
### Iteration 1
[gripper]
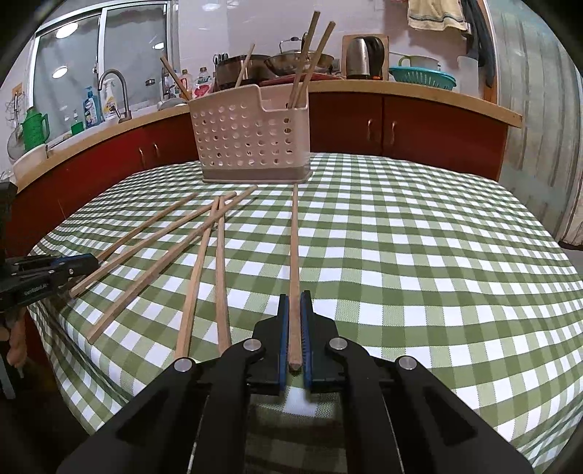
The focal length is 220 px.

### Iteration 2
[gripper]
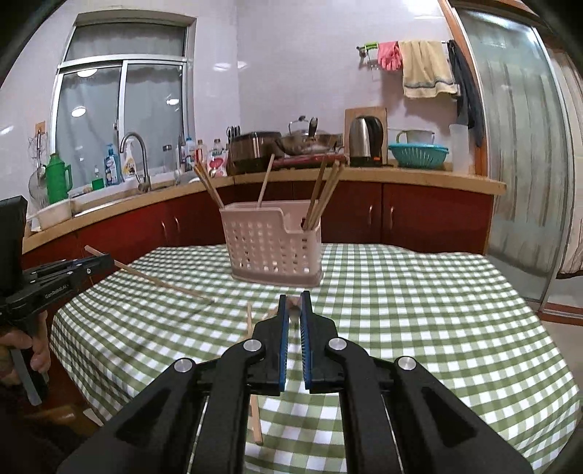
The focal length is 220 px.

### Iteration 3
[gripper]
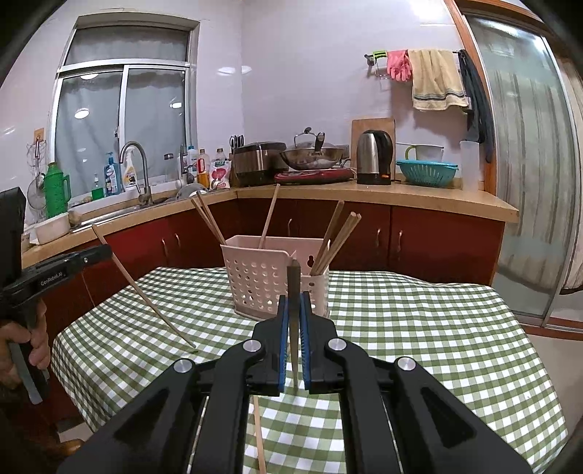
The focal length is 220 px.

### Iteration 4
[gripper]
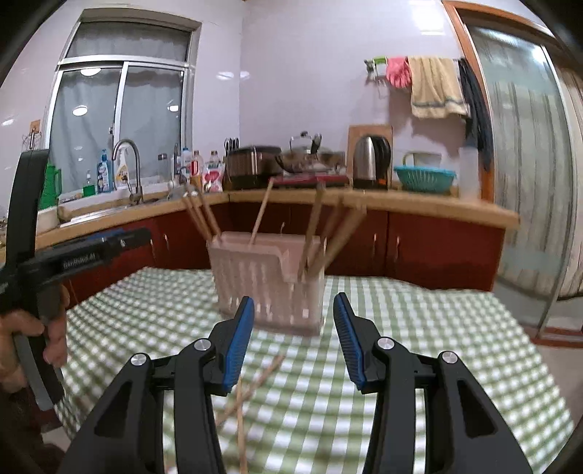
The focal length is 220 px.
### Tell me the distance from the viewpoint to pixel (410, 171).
Pixel (410, 171) sits about 77.4 cm away.

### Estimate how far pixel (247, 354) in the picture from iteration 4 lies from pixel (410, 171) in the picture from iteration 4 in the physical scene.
Estimated: 85.3 cm.

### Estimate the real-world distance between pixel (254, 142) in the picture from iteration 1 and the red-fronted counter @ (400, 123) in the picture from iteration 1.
46.6 cm or so.

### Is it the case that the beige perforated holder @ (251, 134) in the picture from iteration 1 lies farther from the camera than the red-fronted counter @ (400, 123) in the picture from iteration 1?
no

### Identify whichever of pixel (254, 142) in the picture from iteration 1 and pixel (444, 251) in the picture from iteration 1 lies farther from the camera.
Pixel (254, 142) in the picture from iteration 1 is deeper.

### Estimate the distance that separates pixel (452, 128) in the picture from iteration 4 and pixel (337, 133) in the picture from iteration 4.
Roughly 67.3 cm in a straight line.

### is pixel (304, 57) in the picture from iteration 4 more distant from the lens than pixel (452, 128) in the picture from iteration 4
yes

